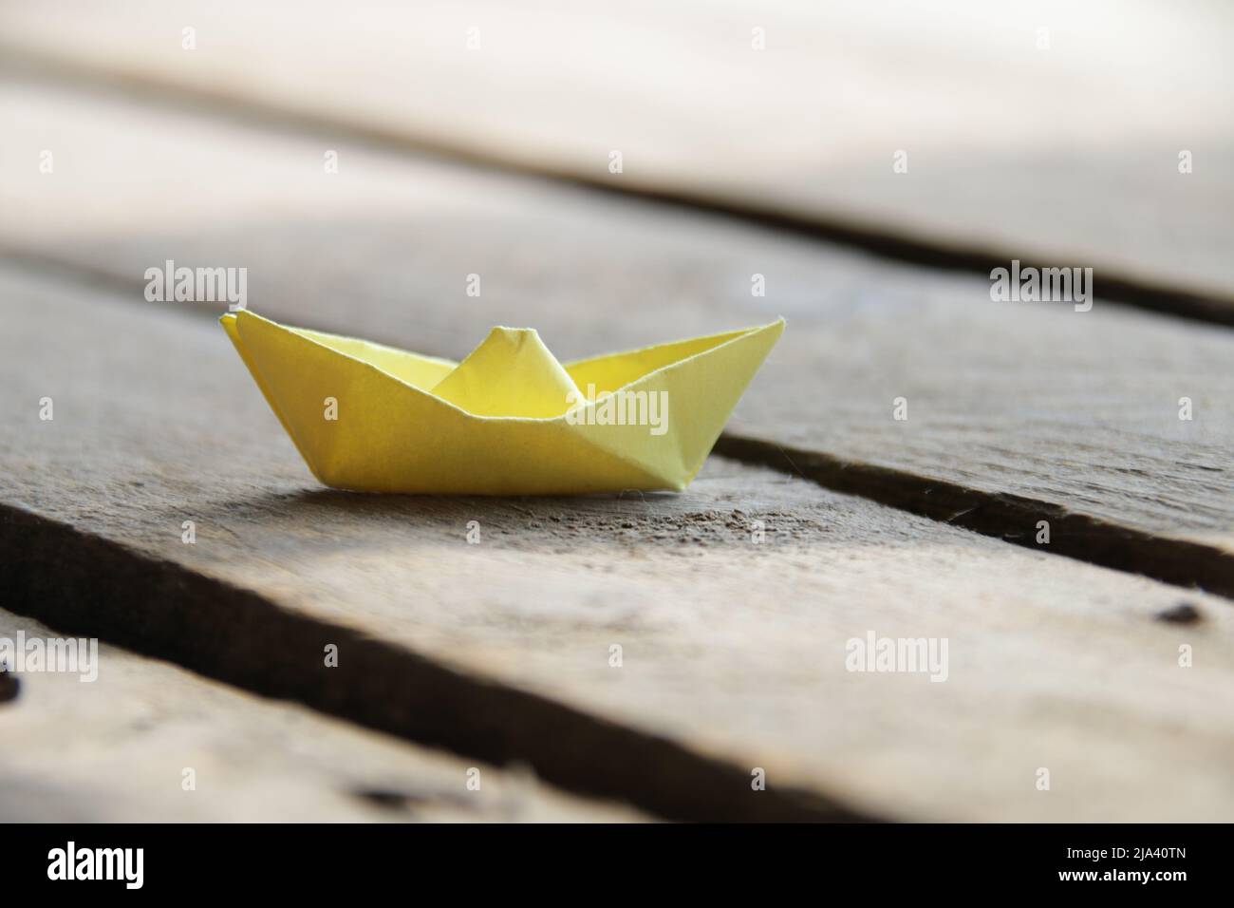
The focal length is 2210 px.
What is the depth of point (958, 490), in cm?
34.2
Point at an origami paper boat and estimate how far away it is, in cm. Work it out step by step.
Position in the image: (498, 409)
Edge pixels: (267, 399), (726, 414)
Size in pixels = √((726 - 267)² + (414 - 399)²) = 459 px
Actual size ≈ 6.9 cm
Depth = focal length · actual size / size in pixels = 2210 · 6.9 / 459 = 33.2 cm
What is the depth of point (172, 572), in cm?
30.0
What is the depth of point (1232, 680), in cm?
27.2
